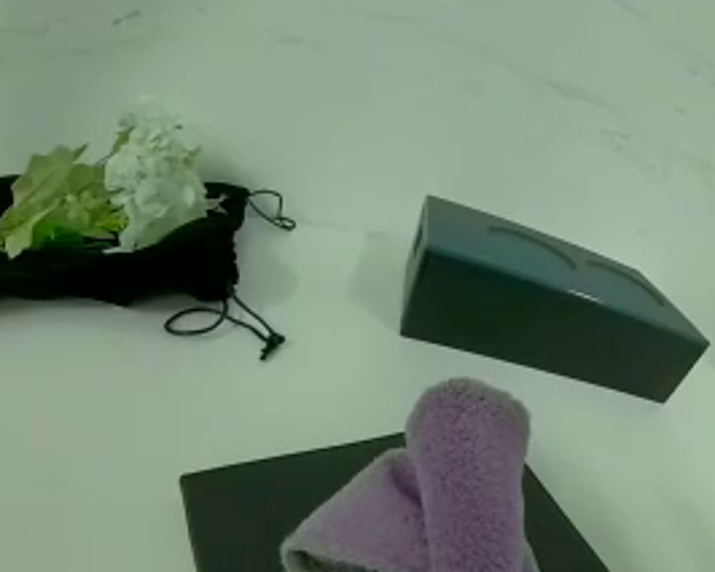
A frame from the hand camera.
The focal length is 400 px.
[request] Now determine: the point at x=598, y=439 or the flat black notebook at x=264, y=530, which is farther from the camera? Format: JSON
[reply] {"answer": "point at x=598, y=439"}
[request] Tell me how far into the scene the point at x=165, y=114 sits, measured from the camera. Answer in mm. Format: JSON
[reply] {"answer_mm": 306}
[request] Give the 3D distance separating the flat black notebook at x=264, y=530 and the point at x=291, y=127. Answer in mm. Format: JSON
[reply] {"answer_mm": 369}
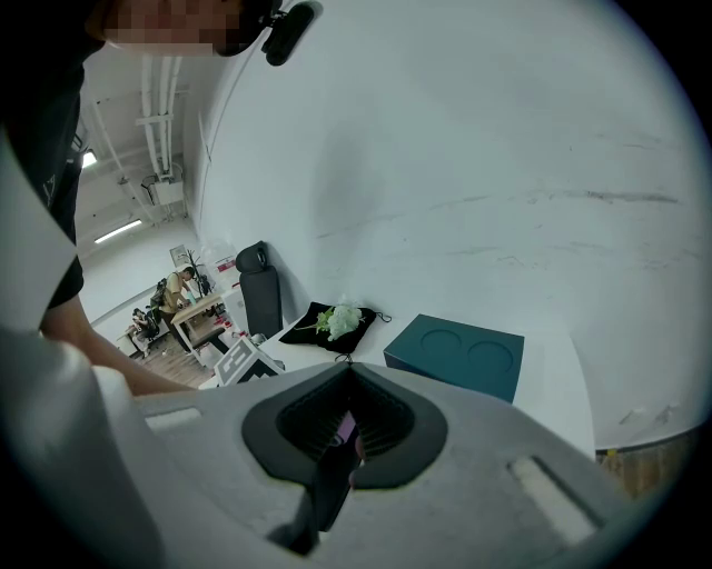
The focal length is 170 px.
[request] Now determine: the point at x=391, y=163 or the teal box at x=458, y=353, which is farther from the camera? Format: JSON
[reply] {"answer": "point at x=391, y=163"}
[request] Tell me how far into the scene the point at x=205, y=327 sits, measured from the camera. Answer in mm. Format: JSON
[reply] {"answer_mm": 2724}
[request] Give the 3D distance separating the teal box at x=458, y=353 and the point at x=395, y=221. Answer in mm. Format: JSON
[reply] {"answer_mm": 327}
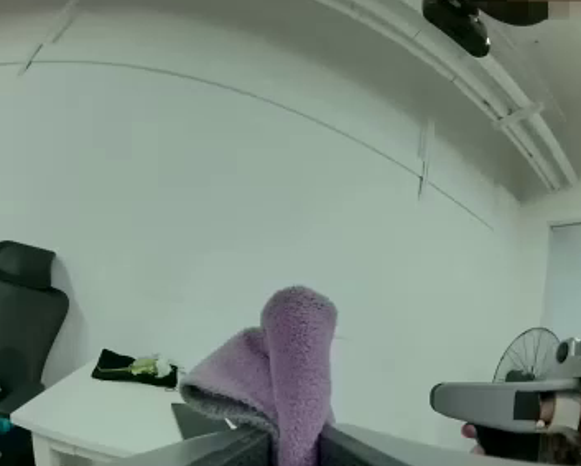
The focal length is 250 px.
[request] Now determine: the cloth at x=298, y=412 or the point at x=223, y=303, which is farther from the camera? Format: JSON
[reply] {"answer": "point at x=223, y=303"}
[request] Tell me how far into the scene the point at x=351, y=417 sits, measured from the camera. Answer in mm. Format: JSON
[reply] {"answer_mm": 1084}
[request] Give the 3D distance separating the point at x=223, y=303 and the cloth at x=298, y=412. Answer in mm. Format: JSON
[reply] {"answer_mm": 1036}
